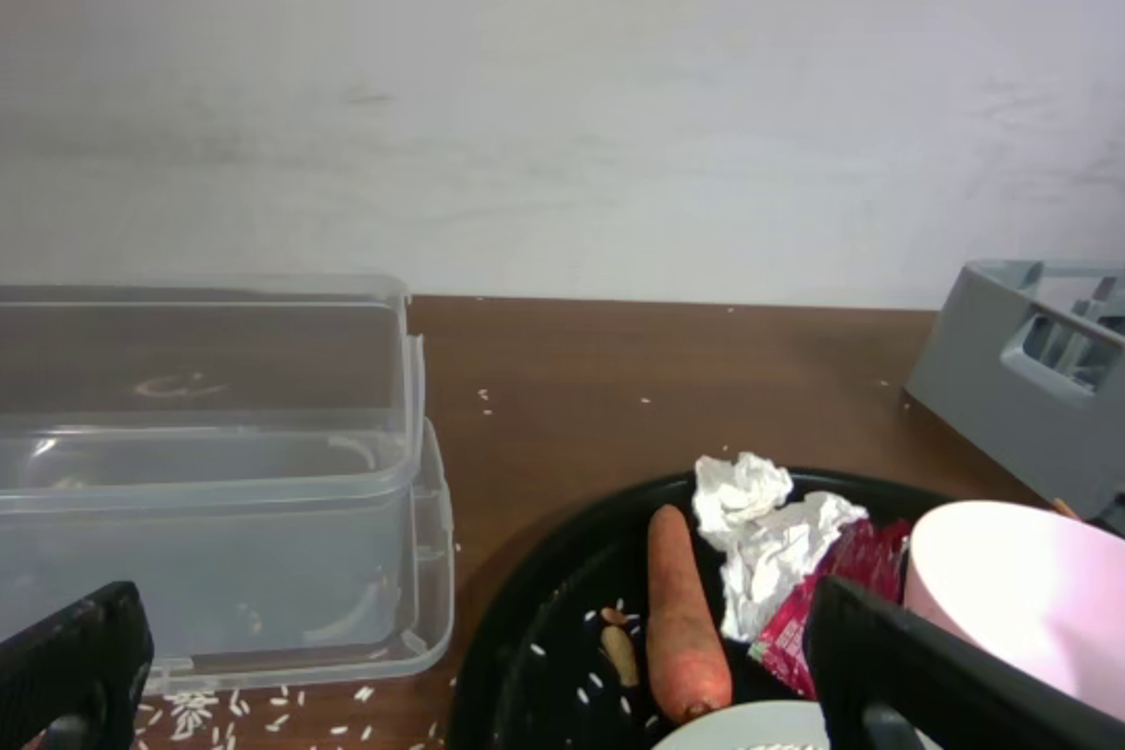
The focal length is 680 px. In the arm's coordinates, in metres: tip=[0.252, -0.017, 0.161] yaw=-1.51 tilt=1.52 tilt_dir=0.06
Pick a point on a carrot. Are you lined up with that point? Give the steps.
Carrot: pixel (686, 613)
Where the gripper would land if lowered vertically: below the image
Error right in the image: about 0.094 m
Error up in the image: about 0.131 m
Image right, in the arm's axes = (cos(yaw), sin(yaw)) = (cos(-1.51), sin(-1.51)) = (0.061, -0.998)
Image up, in the arm's axes = (-sin(yaw), cos(yaw)) = (0.998, 0.061)
Move = error right * image right + error up * image up = 0.094 * (0.061, -0.998) + 0.131 * (0.998, 0.061) = (0.136, -0.086) m
Target = tip + move = (0.252, -0.017) + (0.136, -0.086) = (0.388, -0.103) m
Length of the move = sqrt(0.136^2 + (-0.086)^2) = 0.161 m
Lined up (within 0.02 m)? 0.161 >= 0.02, so no
